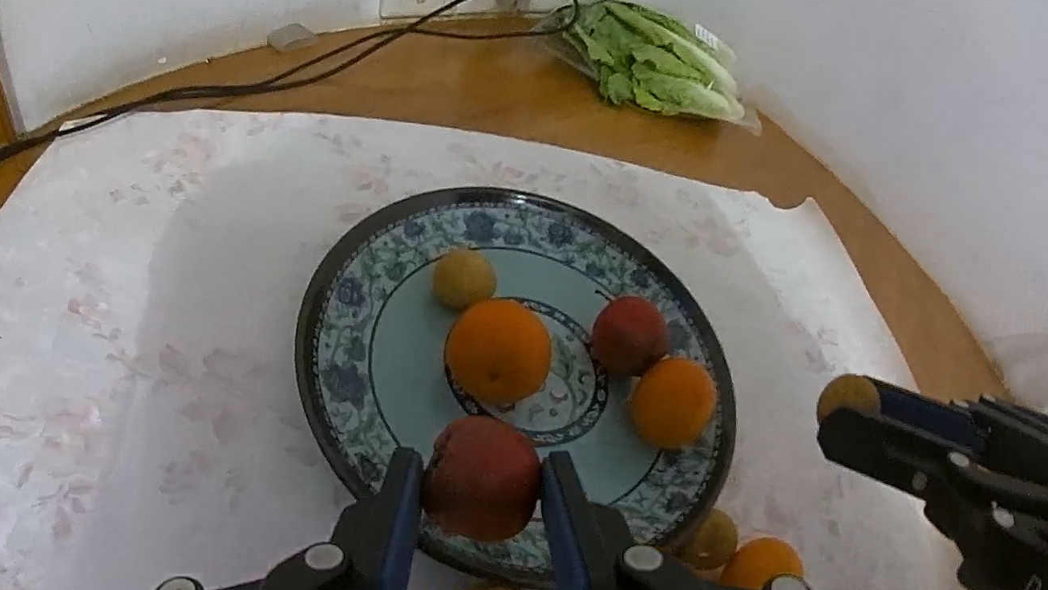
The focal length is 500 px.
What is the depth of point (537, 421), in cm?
18.0
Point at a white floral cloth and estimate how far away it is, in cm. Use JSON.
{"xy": [57, 351], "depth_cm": 14.7}
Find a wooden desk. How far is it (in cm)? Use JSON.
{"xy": [458, 71], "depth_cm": 35.9}
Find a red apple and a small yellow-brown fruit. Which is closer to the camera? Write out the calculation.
Red apple: at (483, 476), depth ~ 11.0 cm
Small yellow-brown fruit: at (466, 279), depth ~ 18.8 cm
Comparison: 11.0 < 18.8
Answer: red apple
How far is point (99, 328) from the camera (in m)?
0.159
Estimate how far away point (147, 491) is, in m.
0.132
